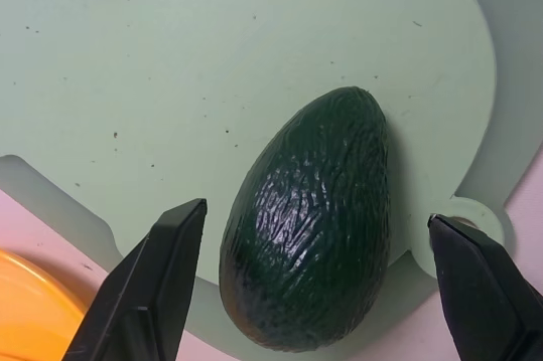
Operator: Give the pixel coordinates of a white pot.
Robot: I don't see a white pot.
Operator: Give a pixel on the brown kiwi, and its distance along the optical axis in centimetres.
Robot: This image doesn't seem to have a brown kiwi in it.
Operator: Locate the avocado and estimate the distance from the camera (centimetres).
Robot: (x=307, y=219), 12cm
